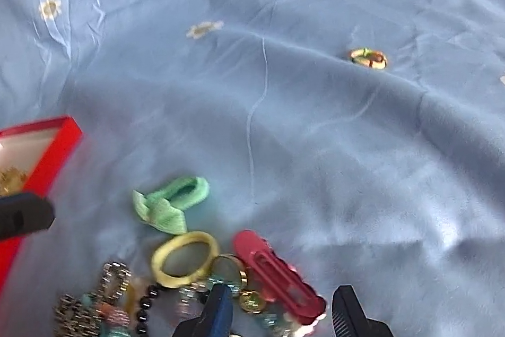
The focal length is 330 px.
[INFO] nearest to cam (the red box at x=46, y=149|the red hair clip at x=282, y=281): red hair clip
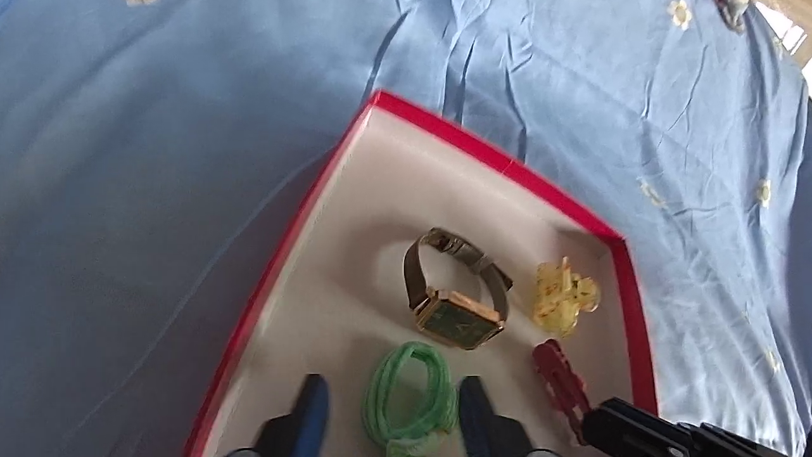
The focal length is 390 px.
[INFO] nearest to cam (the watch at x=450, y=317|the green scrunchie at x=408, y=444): green scrunchie
